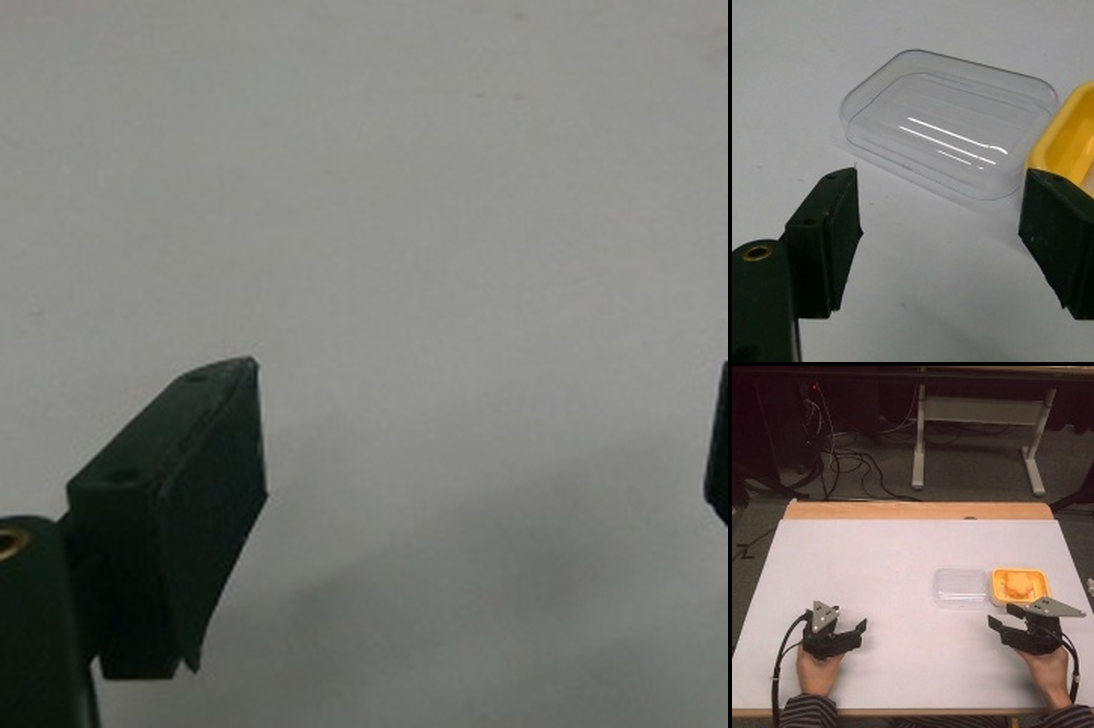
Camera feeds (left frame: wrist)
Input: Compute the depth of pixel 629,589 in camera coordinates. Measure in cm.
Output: About 15.2 cm.
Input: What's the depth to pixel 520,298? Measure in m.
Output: About 0.216 m.
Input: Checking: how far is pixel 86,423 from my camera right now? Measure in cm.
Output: About 17.3 cm.
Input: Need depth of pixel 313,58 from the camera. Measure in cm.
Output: About 32.8 cm.
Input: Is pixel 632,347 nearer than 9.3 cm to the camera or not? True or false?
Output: False.
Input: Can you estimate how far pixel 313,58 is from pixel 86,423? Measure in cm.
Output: About 23.2 cm.
